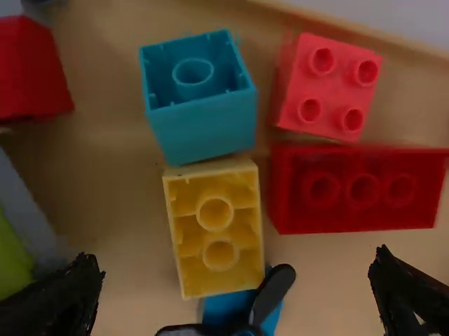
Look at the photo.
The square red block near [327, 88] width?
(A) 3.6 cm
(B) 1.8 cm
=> A
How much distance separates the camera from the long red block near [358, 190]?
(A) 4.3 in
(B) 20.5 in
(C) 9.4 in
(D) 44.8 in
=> A
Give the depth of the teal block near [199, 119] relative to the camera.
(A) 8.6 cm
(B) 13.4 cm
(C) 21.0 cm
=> A
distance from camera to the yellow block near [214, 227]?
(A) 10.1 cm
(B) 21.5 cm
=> A
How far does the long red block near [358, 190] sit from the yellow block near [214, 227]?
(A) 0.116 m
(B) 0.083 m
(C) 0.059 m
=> C
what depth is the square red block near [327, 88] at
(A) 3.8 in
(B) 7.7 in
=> A
